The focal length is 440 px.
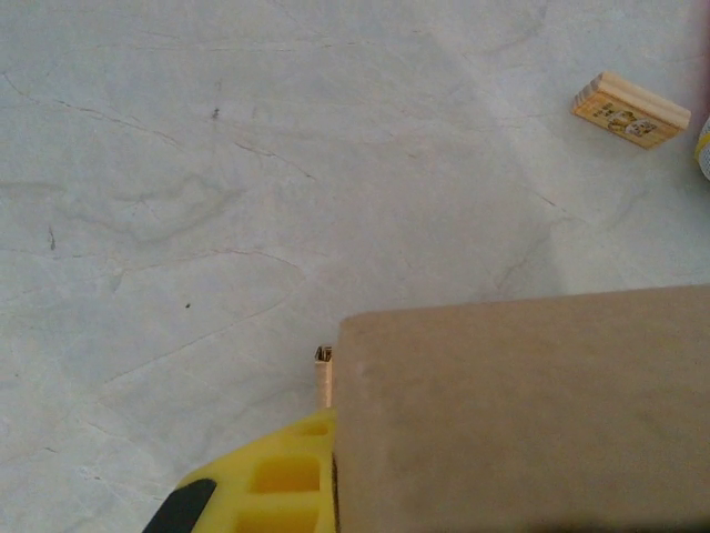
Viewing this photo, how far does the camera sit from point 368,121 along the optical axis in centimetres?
26.7

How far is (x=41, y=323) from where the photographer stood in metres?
0.23

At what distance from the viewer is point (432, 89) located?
0.906 ft

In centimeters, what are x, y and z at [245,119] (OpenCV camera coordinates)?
(-6.1, -8.8, 25.9)

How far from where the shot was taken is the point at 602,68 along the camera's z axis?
0.29 meters

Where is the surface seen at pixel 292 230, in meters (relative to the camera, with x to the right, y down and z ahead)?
(-0.032, -0.022, 0.251)

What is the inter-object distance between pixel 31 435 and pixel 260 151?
0.629 feet

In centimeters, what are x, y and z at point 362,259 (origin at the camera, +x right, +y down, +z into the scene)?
(0.8, -0.5, 25.3)

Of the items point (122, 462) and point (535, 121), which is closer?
point (122, 462)

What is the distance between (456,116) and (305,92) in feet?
0.31

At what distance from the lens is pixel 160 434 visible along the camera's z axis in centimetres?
22.5

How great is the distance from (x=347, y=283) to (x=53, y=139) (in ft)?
0.61

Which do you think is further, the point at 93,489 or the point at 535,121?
the point at 535,121

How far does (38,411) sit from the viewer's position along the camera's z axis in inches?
8.67

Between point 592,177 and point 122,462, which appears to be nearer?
point 122,462

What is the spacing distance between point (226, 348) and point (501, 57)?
9.95 inches

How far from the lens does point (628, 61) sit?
29.7 cm

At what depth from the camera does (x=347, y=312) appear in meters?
0.25

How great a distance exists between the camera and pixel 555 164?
0.28 metres

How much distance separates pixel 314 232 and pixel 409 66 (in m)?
0.13

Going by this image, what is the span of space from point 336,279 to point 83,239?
0.461 ft
